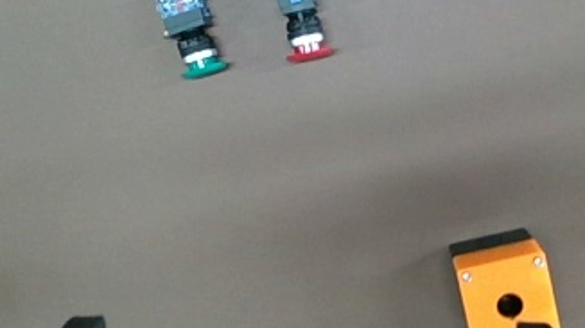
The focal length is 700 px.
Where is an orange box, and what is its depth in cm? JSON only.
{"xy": [499, 267], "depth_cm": 55.8}
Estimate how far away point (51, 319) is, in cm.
63.0
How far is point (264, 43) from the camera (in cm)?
59.8
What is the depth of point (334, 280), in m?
0.624
